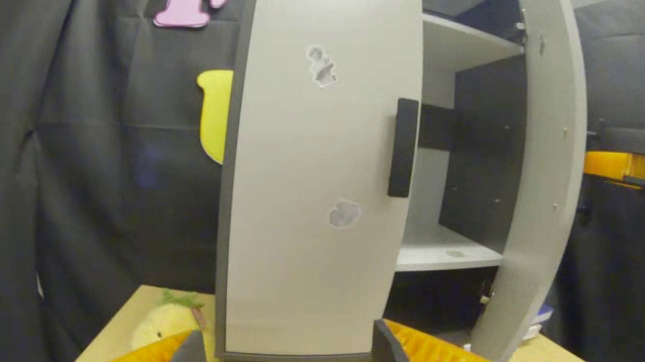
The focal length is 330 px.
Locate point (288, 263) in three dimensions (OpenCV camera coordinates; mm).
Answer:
(-31, 89, 295)

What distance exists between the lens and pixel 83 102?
515 millimetres

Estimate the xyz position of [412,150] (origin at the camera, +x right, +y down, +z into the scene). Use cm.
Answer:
(8.1, -3.0, 27.9)

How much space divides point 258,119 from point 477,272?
0.413 metres

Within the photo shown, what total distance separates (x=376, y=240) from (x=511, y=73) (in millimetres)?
350

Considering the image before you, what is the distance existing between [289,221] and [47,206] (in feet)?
1.897

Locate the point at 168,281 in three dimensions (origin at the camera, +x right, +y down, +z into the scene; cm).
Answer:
(-34.6, 26.8, 64.9)

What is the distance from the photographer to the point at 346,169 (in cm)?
29.0

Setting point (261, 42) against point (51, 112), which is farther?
point (51, 112)

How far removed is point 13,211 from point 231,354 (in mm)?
518

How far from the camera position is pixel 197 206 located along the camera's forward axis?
64.6cm

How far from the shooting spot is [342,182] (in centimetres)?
29.1

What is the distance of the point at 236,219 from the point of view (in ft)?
0.916

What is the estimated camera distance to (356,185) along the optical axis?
29.4 centimetres

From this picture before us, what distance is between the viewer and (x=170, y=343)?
0.374 ft

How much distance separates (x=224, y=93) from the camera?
0.631 metres

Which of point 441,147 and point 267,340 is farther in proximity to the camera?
point 441,147

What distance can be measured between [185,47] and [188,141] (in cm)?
24.2

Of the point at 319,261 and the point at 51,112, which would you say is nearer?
the point at 319,261

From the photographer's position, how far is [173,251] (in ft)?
2.109

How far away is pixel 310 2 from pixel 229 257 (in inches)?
11.10
